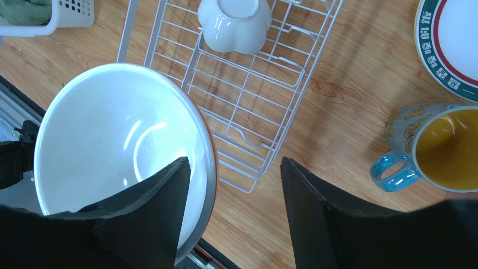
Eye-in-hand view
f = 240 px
In which direction and by how much should the end effector translate sideways to align with the mug at x=440, y=158? (Unit: centimeters) Answer in a sentence.
The left-right offset of the mug at x=440, y=158 with respect to the end effector is 27.4cm to the right.
camera to the small white cup at x=234, y=19 distance pls
(Unit: centimeters) Answer in a sentence.
The camera sees the small white cup at x=234, y=19 at a depth of 28.0cm.
Would a 6cm advance of the TCP along its approach vector fall short of the mug at x=440, y=158?
yes
